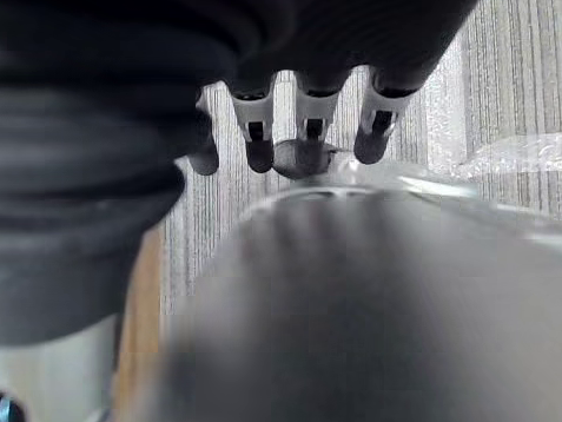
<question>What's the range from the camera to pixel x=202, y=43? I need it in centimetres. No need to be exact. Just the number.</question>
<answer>7</answer>
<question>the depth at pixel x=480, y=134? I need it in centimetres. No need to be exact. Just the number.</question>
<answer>58</answer>
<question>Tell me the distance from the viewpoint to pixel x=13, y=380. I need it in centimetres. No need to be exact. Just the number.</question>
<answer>8</answer>
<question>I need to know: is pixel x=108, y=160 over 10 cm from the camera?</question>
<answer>No.</answer>
